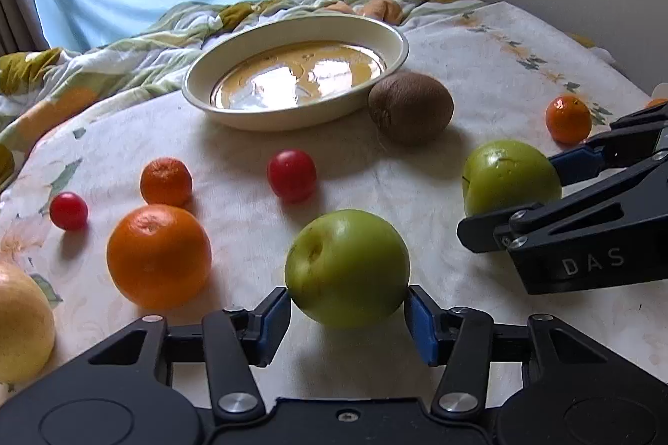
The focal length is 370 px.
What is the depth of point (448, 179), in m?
0.220
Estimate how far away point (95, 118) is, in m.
0.612
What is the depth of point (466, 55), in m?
0.334
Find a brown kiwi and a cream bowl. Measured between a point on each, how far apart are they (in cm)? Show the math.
Brown kiwi: at (410, 106), depth: about 22.3 cm
Cream bowl: at (335, 27), depth: about 34.7 cm
Offset in the image plane: about 13.3 cm
Depth offset = 34.7 - 22.3 = 12.4 cm
Total distance = sqrt(offset in the image plane^2 + depth offset^2) = sqrt(13.3^2 + 12.4^2) = 18.2 cm
